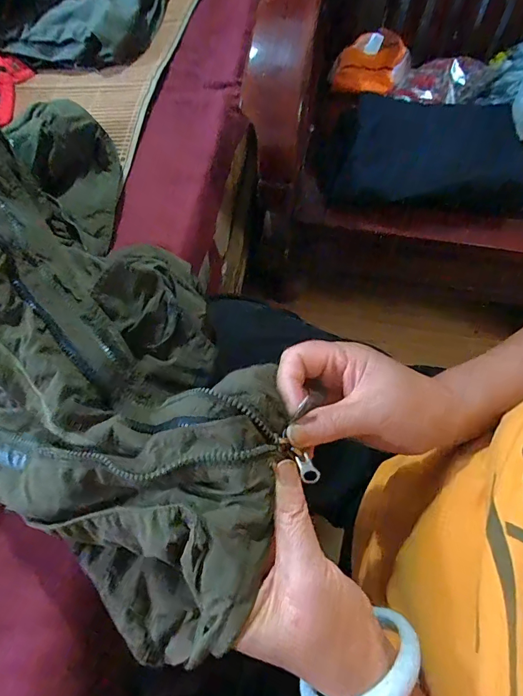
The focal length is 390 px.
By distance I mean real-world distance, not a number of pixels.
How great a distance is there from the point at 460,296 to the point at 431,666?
0.628 meters

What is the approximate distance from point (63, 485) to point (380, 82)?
85.3cm

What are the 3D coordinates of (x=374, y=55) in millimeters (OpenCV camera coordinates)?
(217, -563, 729)

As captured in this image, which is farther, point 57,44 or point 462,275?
point 462,275

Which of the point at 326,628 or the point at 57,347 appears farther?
the point at 57,347

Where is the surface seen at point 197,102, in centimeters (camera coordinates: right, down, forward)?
(-9.1, -35.1, 53.3)

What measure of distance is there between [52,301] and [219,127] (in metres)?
0.362

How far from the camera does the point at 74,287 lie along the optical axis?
34.0 cm

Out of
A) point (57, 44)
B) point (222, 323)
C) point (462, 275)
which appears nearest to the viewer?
point (222, 323)

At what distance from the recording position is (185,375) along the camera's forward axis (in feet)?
1.137

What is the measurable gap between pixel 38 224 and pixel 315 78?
637 mm

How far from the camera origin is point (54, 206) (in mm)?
412

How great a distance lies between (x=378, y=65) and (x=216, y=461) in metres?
0.838

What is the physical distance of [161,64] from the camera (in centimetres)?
51.7

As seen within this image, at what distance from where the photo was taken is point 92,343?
0.326 m

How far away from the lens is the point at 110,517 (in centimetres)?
25.5

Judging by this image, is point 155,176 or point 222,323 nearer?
point 222,323

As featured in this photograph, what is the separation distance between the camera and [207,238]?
20.76 inches

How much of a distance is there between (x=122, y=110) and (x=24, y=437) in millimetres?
436

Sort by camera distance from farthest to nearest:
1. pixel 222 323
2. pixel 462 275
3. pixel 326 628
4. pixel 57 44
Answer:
pixel 462 275 → pixel 57 44 → pixel 222 323 → pixel 326 628

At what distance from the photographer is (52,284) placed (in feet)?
1.093

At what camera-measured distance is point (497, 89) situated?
2.109 ft

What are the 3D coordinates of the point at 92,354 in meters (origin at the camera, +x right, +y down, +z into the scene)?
(-0.140, 0.004, 0.321)
